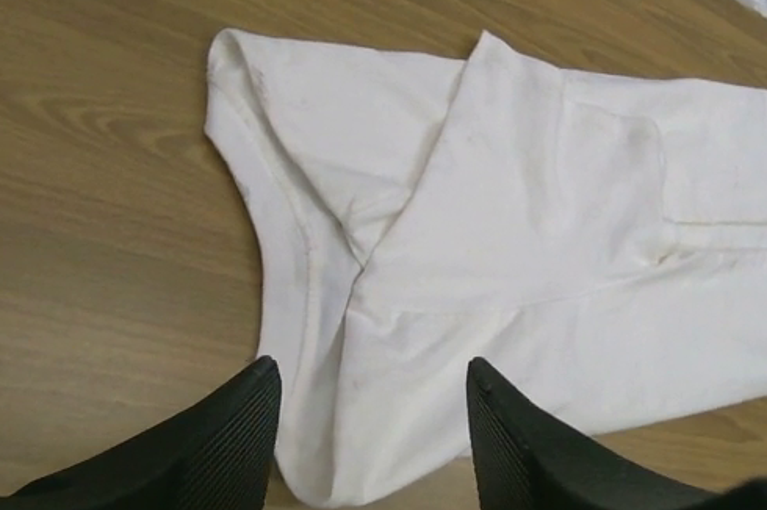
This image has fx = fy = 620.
sideways alignment to the white cloth near (653, 247) (meters; positive means left) = -0.179
remaining gripper advance to the white cloth near (653, 247) (meters) = 0.204
